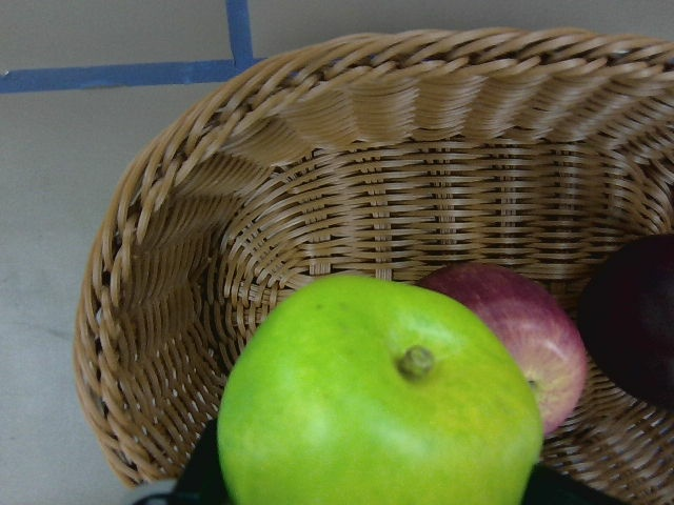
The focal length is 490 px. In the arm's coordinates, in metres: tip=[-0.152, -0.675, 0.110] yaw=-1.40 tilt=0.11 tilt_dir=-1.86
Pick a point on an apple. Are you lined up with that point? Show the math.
Apple: pixel (373, 391)
Spot straight below the gripper: (342, 330)
Gap right in the image: about -0.009 m (measured parallel to the ground, though from here the point appears right of the landing spot)
Gap up in the image: about 0.038 m (measured parallel to the ground, though from here the point appears below the landing spot)
Image right, in the arm's axes = (cos(yaw), sin(yaw)) = (cos(-1.40), sin(-1.40)) = (0.170, -0.985)
Image up, in the arm's axes = (-sin(yaw), cos(yaw)) = (0.985, 0.170)
Move = gap right * image right + gap up * image up = -0.009 * (0.170, -0.985) + 0.038 * (0.985, 0.170) = (0.036, 0.015) m
New position = tip + move = (-0.152, -0.675) + (0.036, 0.015) = (-0.116, -0.660) m
Length of the move = sqrt(0.036^2 + 0.015^2) = 0.039 m
Lined up (within 0.02 m)? 0.039 >= 0.02, so no
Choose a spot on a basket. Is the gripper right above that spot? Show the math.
Basket: pixel (394, 157)
Spot straight below the gripper: (342, 330)
Gap right in the image: about 0.028 m
Gap up in the image: about 0.090 m
Image right, in the arm's axes = (cos(yaw), sin(yaw)) = (cos(-1.40), sin(-1.40)) = (0.170, -0.985)
Image up, in the arm's axes = (-sin(yaw), cos(yaw)) = (0.985, 0.170)
Move = gap right * image right + gap up * image up = 0.028 * (0.170, -0.985) + 0.090 * (0.985, 0.170) = (0.093, -0.012) m
New position = tip + move = (-0.152, -0.675) + (0.093, -0.012) = (-0.059, -0.687) m
Length of the move = sqrt(0.093^2 + (-0.012)^2) = 0.094 m
Lined up (within 0.02 m)? 0.094 >= 0.02, so no
